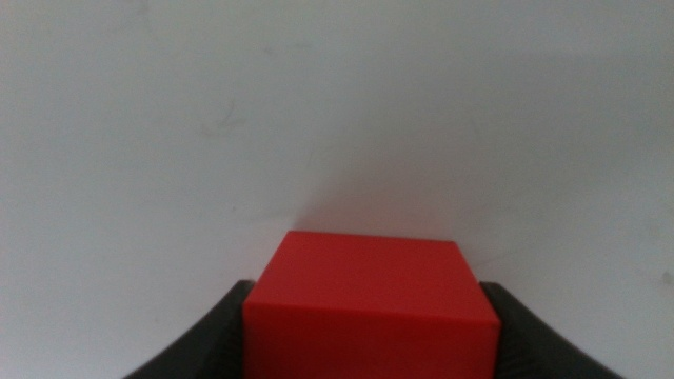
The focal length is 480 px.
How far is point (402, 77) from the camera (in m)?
0.138
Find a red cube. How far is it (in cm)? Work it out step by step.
Location: (369, 306)
Opposite edges: (243, 305), (490, 305)
Size in pixels = 490 − 243 = 247 px
Physical size ≈ 5.2 cm
Distance = focal length × physical size / size in pixels = 480 × 5.2 / 247 = 10.1 cm
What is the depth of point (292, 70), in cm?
13.9
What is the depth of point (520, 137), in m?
0.140
